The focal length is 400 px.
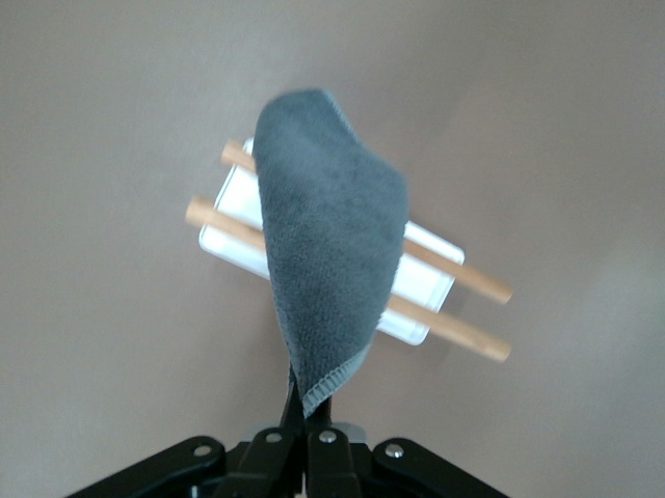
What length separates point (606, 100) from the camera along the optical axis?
42.3 centimetres

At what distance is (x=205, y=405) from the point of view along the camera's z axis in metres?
0.38

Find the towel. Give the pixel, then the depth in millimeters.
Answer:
(327,249), 175 millimeters

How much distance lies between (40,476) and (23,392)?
8.0cm

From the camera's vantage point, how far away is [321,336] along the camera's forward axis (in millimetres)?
150

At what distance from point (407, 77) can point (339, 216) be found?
0.25 meters

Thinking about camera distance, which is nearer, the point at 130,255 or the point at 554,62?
the point at 130,255

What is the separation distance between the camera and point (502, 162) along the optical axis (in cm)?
40.9

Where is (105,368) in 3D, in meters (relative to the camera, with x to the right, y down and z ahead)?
(-0.207, 0.104, 0.359)

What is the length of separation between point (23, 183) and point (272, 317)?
0.24 m

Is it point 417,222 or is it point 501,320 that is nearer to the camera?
point 417,222

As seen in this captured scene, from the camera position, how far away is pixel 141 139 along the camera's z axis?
0.34 meters

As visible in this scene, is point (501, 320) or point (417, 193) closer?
point (417, 193)

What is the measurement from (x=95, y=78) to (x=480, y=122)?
0.35 m

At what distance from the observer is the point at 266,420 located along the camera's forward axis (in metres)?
0.39

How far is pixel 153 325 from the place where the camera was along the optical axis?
0.36 metres

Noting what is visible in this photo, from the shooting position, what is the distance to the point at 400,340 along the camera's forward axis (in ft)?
1.34

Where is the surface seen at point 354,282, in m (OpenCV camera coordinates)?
(0.008, 0.012, 0.169)
